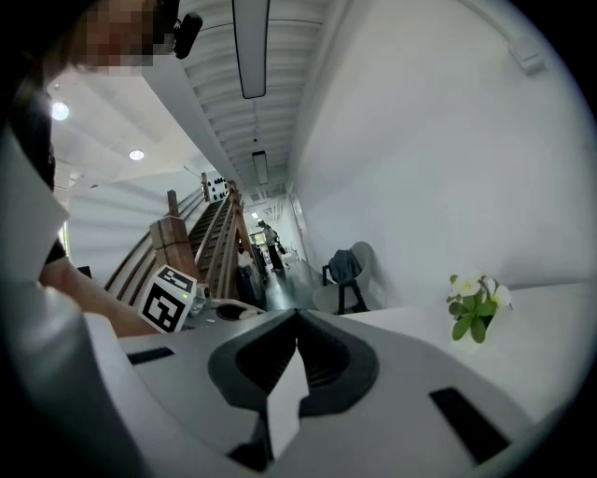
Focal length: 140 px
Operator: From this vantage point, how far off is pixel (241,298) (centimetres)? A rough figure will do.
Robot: 189
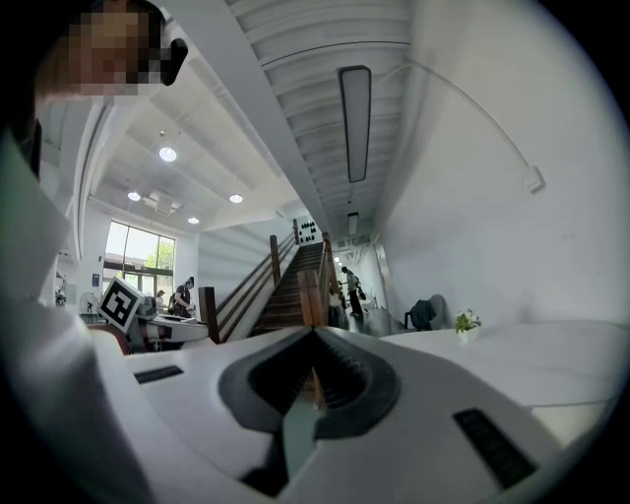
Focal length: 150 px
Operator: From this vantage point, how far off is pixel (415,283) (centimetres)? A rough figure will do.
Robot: 186
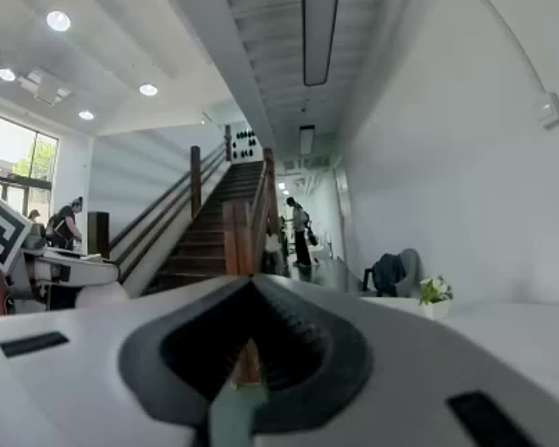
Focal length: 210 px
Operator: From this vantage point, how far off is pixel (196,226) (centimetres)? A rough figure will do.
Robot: 328
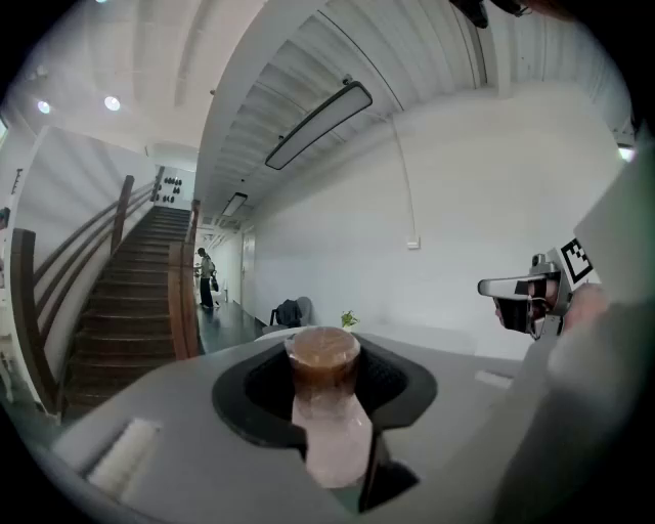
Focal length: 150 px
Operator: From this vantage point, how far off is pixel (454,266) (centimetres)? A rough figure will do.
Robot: 83
